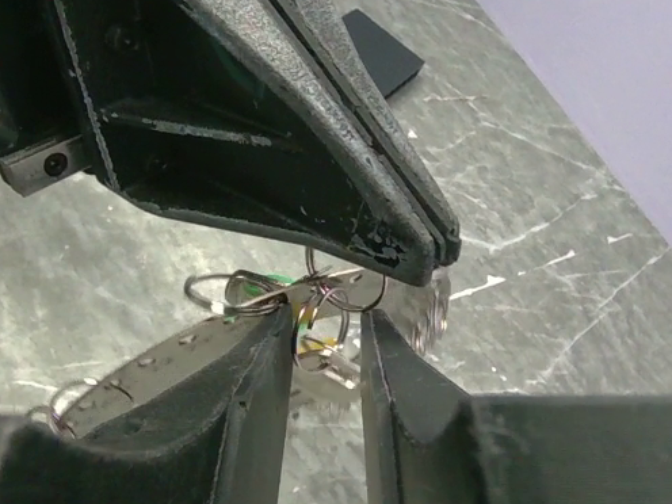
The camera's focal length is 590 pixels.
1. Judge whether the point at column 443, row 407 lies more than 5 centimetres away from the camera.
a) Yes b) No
a
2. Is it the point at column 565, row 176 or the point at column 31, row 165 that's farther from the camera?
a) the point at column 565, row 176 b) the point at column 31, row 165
a
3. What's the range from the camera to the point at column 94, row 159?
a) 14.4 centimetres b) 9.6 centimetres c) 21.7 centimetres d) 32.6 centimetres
a
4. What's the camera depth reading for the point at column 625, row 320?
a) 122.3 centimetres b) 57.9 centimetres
b
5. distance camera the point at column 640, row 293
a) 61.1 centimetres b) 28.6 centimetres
a
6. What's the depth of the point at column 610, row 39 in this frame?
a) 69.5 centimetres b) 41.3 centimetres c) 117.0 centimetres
a
